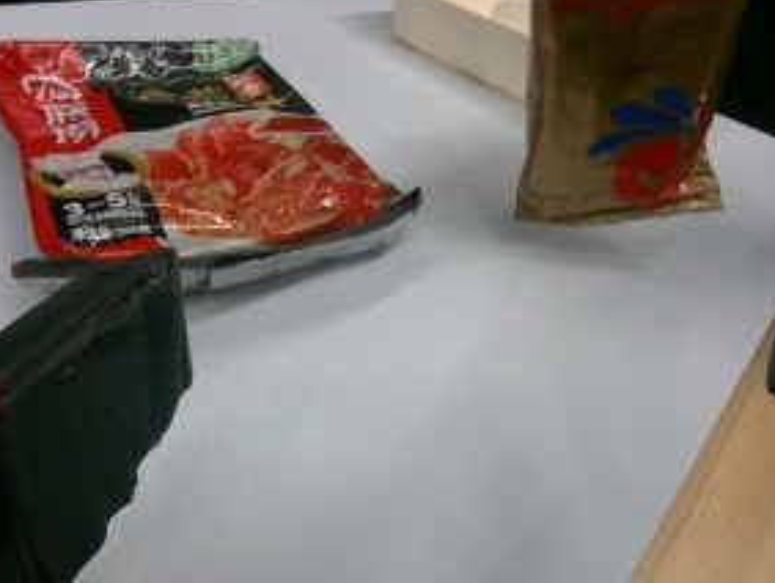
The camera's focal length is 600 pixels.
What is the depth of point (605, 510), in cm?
19.3
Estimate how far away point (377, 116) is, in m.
0.39
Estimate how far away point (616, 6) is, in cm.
22.9
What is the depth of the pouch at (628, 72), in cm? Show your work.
True size ~ 8.0 cm
Endpoints: (530, 67), (725, 77)
Size in pixels = sqrt((725 - 530)**2 + (77 - 67)**2) = 195 px
Depth = focal length * true size / size in pixels = 600 * 8.0 / 195 = 24.6 cm
